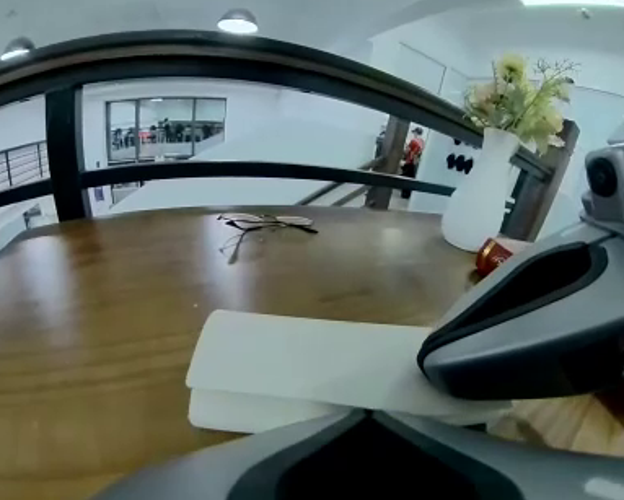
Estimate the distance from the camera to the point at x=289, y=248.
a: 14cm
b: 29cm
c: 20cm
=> b: 29cm
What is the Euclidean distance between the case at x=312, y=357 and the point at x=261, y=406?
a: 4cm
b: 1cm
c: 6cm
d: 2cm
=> a: 4cm
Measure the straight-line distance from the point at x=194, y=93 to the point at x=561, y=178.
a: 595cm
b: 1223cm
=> a: 595cm
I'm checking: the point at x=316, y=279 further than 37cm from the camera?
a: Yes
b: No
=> b: No
